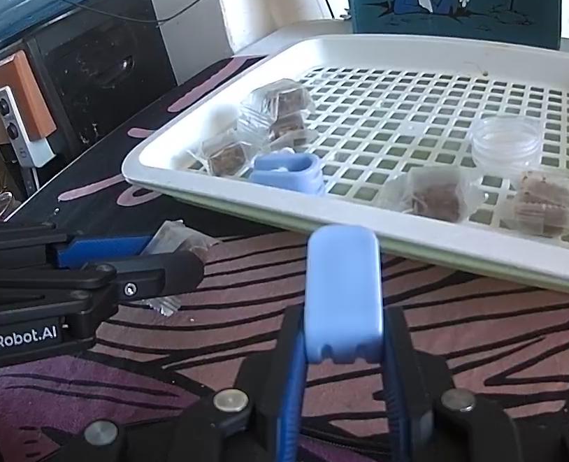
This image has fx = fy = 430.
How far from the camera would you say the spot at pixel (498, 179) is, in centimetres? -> 21
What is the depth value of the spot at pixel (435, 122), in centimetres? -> 27
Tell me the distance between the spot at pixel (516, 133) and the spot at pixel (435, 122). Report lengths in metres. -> 0.07
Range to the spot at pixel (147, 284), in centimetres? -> 17
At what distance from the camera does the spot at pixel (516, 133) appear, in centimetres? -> 21
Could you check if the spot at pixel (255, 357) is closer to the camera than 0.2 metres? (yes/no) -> Yes.
